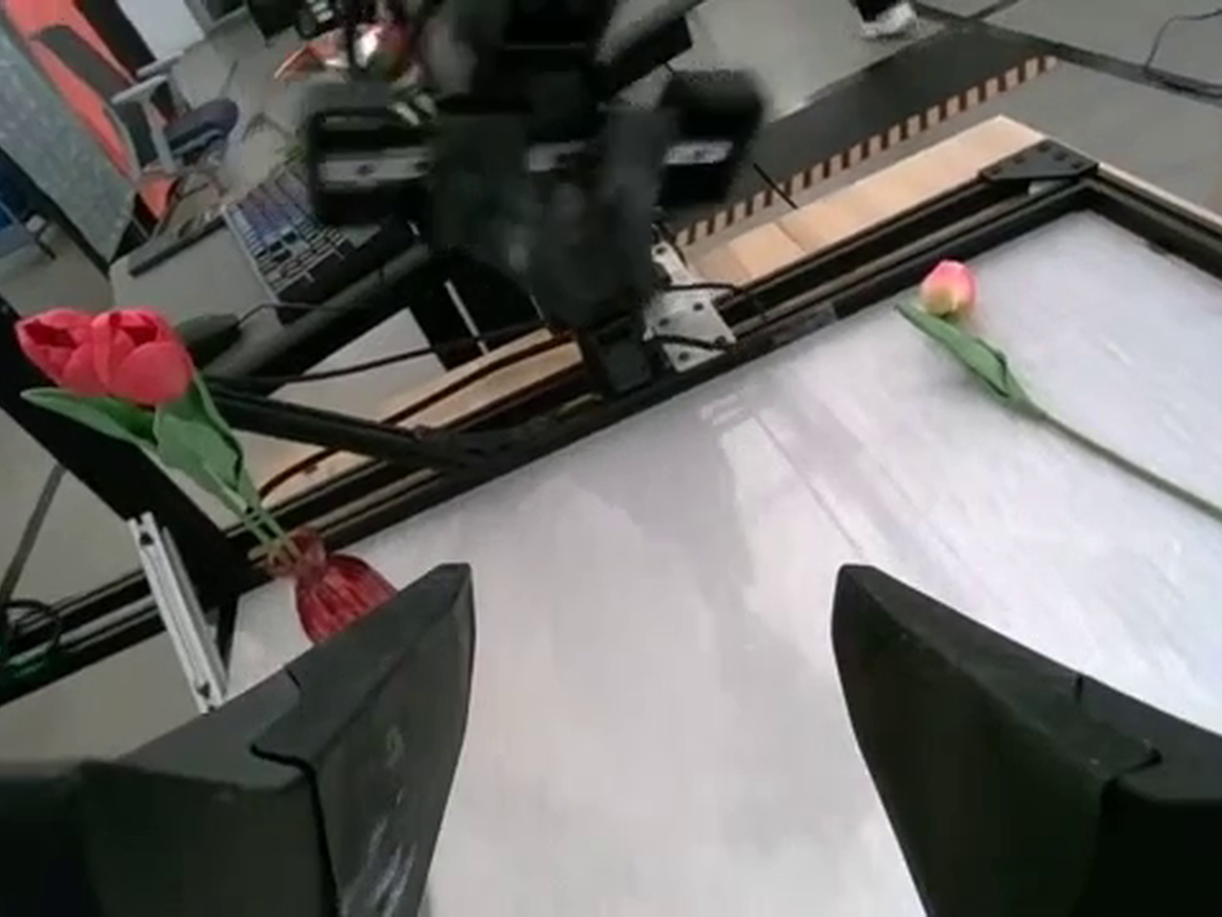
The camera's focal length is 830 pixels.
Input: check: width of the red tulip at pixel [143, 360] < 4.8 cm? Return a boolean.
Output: True
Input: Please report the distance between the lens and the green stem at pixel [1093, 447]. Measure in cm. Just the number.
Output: 47.4
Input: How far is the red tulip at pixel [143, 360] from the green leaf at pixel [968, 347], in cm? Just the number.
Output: 47.9
